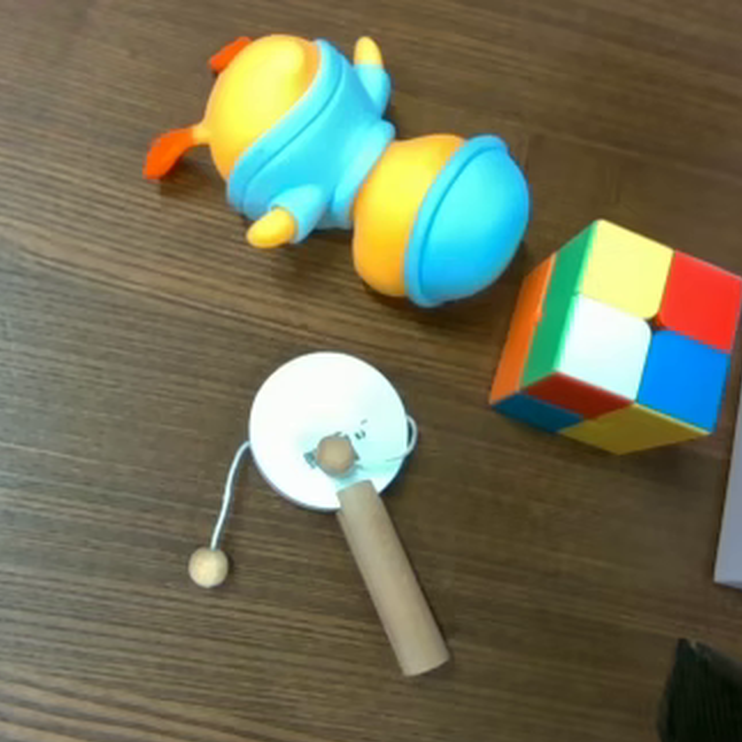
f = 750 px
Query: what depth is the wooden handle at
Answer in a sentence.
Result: The camera is 22.1 centimetres from the wooden handle.
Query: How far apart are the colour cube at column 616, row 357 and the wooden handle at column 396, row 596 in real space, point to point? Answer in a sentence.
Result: It's about 9.3 centimetres.
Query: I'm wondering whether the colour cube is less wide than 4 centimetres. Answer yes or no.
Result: no
